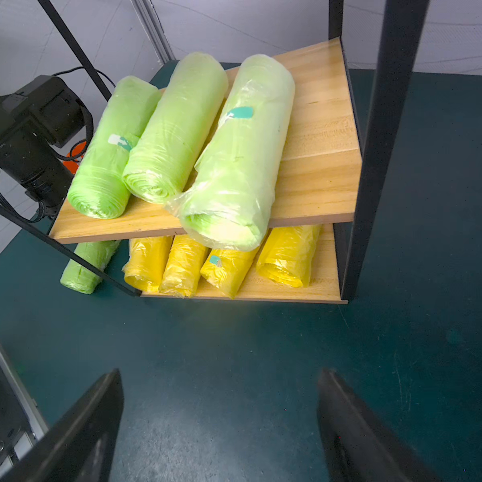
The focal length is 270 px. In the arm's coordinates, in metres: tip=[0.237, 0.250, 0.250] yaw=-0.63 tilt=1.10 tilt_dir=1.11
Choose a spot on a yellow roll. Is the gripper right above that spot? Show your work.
Yellow roll: at (188, 252)
Where the gripper would land: (283, 423)
Offset right in the image ≈ -0.093 m
Offset up in the image ≈ 0.178 m
Image right, in the arm's axes = (cos(yaw), sin(yaw)) = (cos(-0.63), sin(-0.63)) = (0.808, -0.589)
Image up, in the arm's axes = (-sin(yaw), cos(yaw)) = (0.589, 0.808)
Move = offset right · image right + offset up · image up = -0.093 · (0.808, -0.589) + 0.178 · (0.589, 0.808) = (0.030, 0.199) m
New position = tip + move = (0.237, 0.250) + (0.030, 0.199) = (0.267, 0.449) m
Length of the move = √(0.030² + 0.199²) = 0.201 m
Lined up (within 0.02 m)? 0.201 ≥ 0.02, so no
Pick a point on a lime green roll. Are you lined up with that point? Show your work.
Lime green roll: at (223, 208)
Where the gripper would land: (283, 423)
Offset right in the image ≈ 0.001 m
Offset up in the image ≈ 0.095 m
Image right, in the arm's axes = (cos(yaw), sin(yaw)) = (cos(-0.63), sin(-0.63)) = (0.808, -0.589)
Image up, in the arm's axes = (-sin(yaw), cos(yaw)) = (0.589, 0.808)
Move = offset right · image right + offset up · image up = 0.001 · (0.808, -0.589) + 0.095 · (0.589, 0.808) = (0.057, 0.076) m
New position = tip + move = (0.237, 0.250) + (0.057, 0.076) = (0.294, 0.326) m
Length of the move = √(0.057² + 0.076²) = 0.095 m
Lined up (within 0.02 m)? 0.095 ≥ 0.02, so no
